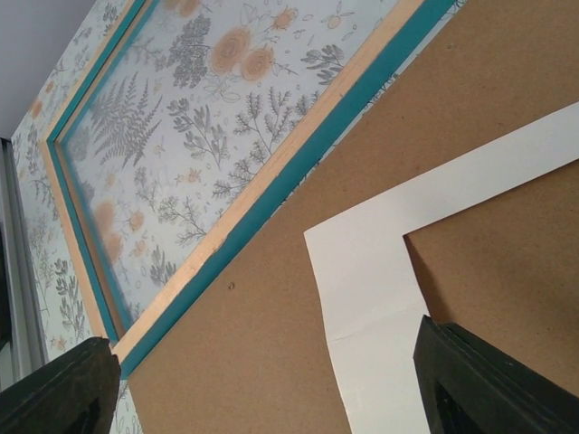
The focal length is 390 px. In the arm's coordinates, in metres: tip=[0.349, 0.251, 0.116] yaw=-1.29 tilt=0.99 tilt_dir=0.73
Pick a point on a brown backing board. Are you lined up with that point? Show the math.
Brown backing board: at (526, 262)
Spot straight below the gripper: (391, 371)
Error right in the picture ≈ 0.057 m
Error up in the picture ≈ 0.040 m
Picture right, in the arm's axes = (cos(yaw), sin(yaw)) = (cos(-1.29), sin(-1.29)) = (0.277, -0.961)
Picture up, in the arm's axes = (-sin(yaw), cos(yaw)) = (0.961, 0.277)
Move = error right · picture right + error up · picture up = 0.057 · (0.277, -0.961) + 0.040 · (0.961, 0.277) = (0.054, -0.044) m
Goal = tip + move = (0.349, 0.251) + (0.054, -0.044) = (0.403, 0.207) m
Distance to move = √(0.054² + (-0.044)²) = 0.070 m
Lined up (within 0.02 m)? 0.070 ≥ 0.02, so no
